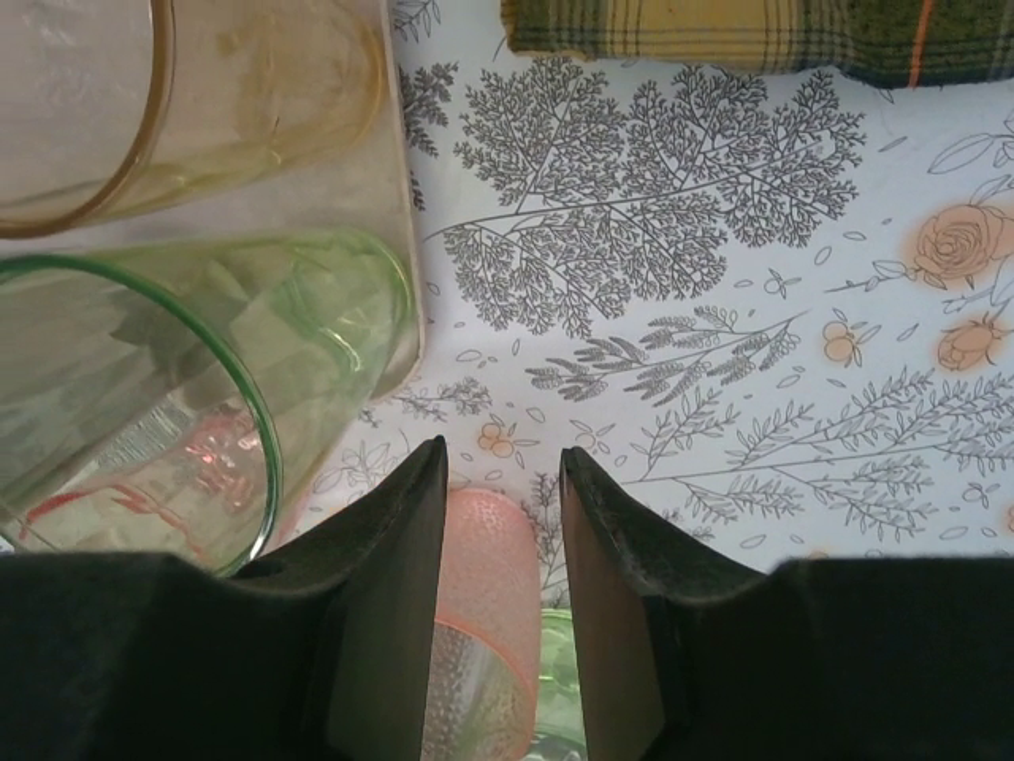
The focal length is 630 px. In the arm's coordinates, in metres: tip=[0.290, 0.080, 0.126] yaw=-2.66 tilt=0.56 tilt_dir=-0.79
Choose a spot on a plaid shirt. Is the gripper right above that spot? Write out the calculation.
Plaid shirt: at (889, 43)
Where the gripper would land: (559, 334)
Error right in the picture ≈ 0.099 m
Error up in the picture ≈ 0.102 m
Picture right, in the arm's axes = (cos(yaw), sin(yaw)) = (cos(-2.66), sin(-2.66)) = (-0.886, -0.463)
Picture up, in the arm's axes = (-sin(yaw), cos(yaw)) = (0.463, -0.886)
Move = error right · picture right + error up · picture up = 0.099 · (-0.886, -0.463) + 0.102 · (0.463, -0.886) = (-0.040, -0.136) m
Goal = tip + move = (0.290, 0.080) + (-0.040, -0.136) = (0.250, -0.056) m
Distance to move = √((-0.040)² + (-0.136)²) = 0.142 m
Lined up (within 0.02 m)? 0.142 ≥ 0.02, so no
